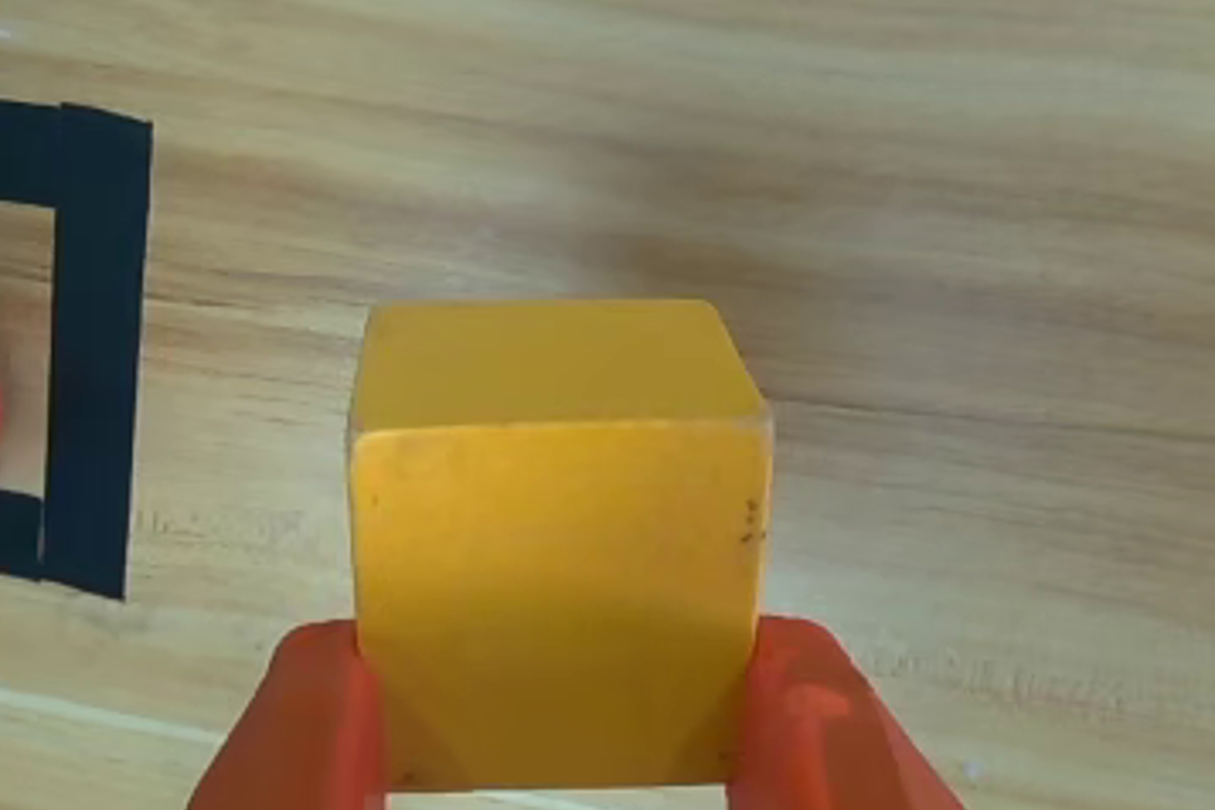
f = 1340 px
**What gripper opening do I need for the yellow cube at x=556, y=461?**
approx. 3.9cm

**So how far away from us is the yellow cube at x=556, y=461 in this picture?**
approx. 12.5cm

